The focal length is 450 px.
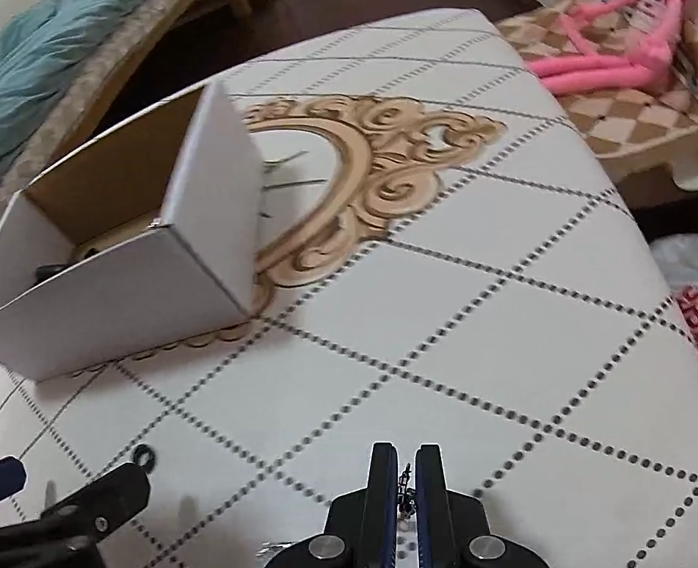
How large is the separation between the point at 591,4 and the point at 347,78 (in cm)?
67.7

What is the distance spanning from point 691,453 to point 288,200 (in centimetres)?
23.0

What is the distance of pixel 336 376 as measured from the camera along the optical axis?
0.180 meters

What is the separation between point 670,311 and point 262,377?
0.174 m

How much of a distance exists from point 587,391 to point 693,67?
681 millimetres

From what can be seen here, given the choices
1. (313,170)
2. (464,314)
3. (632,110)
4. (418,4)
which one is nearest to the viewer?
(464,314)

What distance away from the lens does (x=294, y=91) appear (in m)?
0.332

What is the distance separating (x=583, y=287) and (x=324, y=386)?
0.374ft

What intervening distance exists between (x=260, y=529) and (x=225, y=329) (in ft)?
0.316

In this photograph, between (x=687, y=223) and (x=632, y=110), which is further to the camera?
(x=687, y=223)

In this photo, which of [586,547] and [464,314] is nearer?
[586,547]

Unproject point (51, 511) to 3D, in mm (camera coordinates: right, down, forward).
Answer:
(-98, 67, 108)

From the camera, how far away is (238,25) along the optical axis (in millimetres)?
1920

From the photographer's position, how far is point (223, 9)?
2.037m

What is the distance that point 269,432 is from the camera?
174mm

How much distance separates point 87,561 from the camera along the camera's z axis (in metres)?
0.087

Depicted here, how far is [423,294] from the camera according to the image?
0.621 ft

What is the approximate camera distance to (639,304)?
0.155 metres

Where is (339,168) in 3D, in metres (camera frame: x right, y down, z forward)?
(-0.006, -0.066, 0.256)

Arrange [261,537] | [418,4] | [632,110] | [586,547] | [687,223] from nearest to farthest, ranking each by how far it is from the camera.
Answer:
[586,547] < [261,537] < [632,110] < [687,223] < [418,4]

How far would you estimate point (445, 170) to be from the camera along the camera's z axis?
23.0 cm

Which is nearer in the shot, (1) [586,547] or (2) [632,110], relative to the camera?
(1) [586,547]

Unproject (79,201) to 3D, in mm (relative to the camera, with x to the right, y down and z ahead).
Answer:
(-192, -63, 277)
